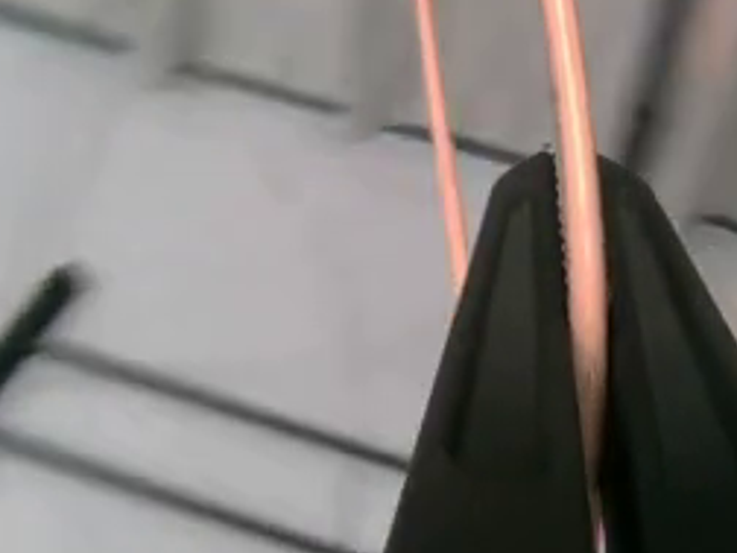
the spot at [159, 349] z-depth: 139 cm
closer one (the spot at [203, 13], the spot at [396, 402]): The spot at [396, 402]
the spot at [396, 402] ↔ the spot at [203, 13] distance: 79 cm
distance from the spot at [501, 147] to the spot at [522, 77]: 14 cm
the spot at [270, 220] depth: 154 cm
